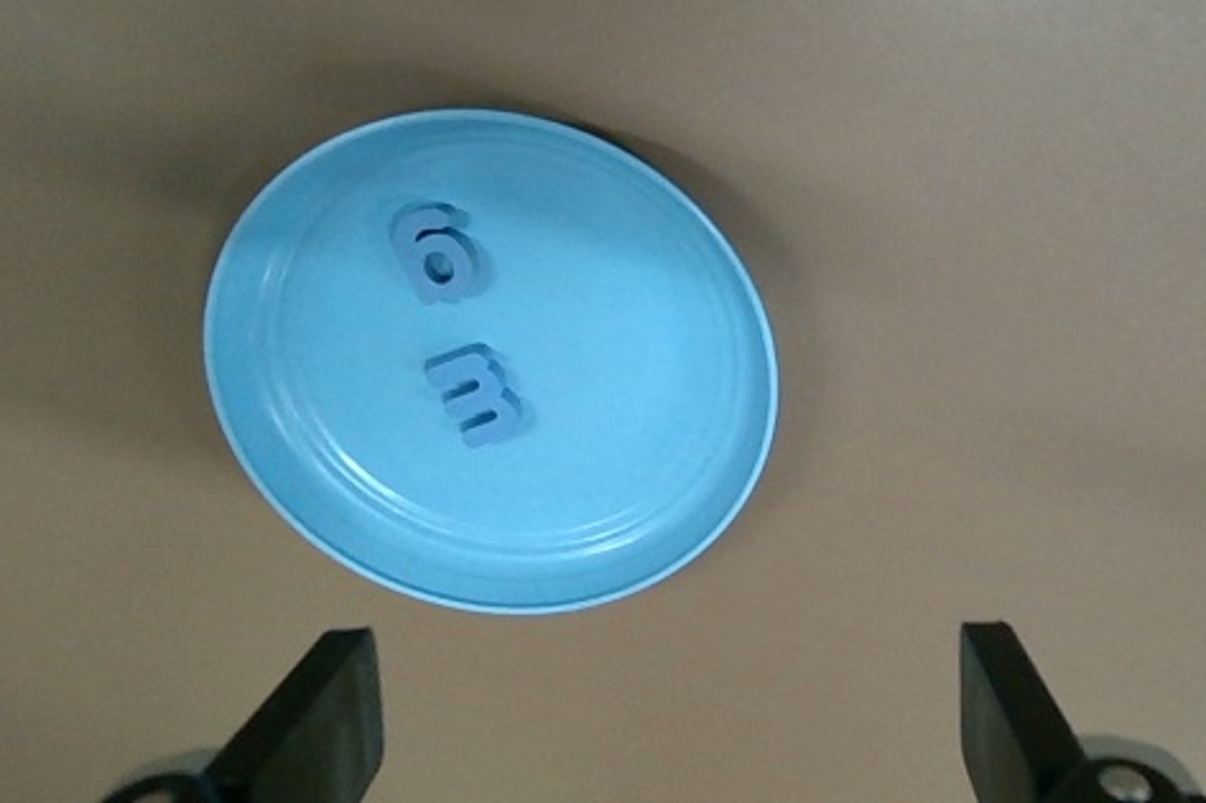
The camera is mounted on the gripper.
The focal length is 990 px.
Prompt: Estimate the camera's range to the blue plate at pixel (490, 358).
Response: About 352 mm.

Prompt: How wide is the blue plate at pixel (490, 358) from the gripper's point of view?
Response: It's about 194 mm across.

